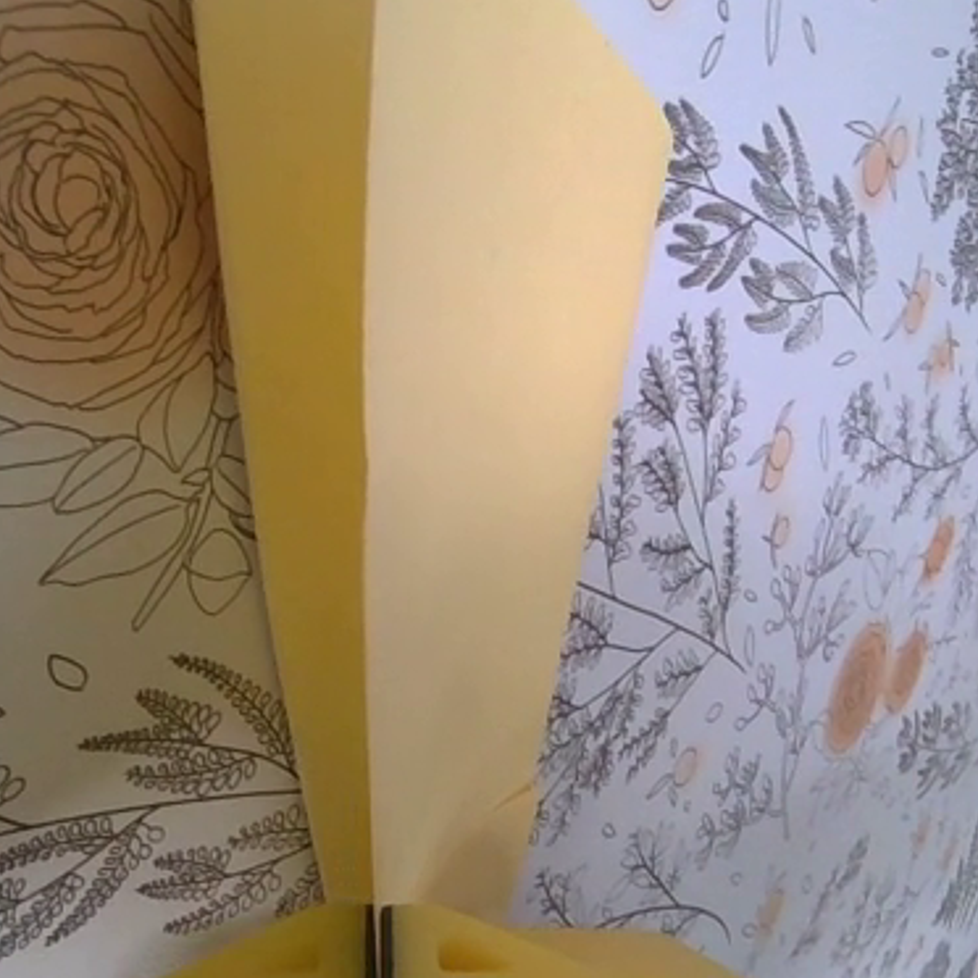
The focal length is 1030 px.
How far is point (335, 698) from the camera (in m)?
0.117
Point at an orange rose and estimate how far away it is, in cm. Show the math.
Position in the image: (861, 679)
Edge pixels: (836, 752), (880, 620)
Span in pixels = sqrt((880 - 836)^2 + (752 - 620)^2) = 139 px
True span ≈ 3.9 cm
Depth = focal length * true span / span in pixels = 1030 * 3.9 / 139 = 28.9 cm
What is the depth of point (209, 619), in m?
0.118
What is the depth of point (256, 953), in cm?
8.0
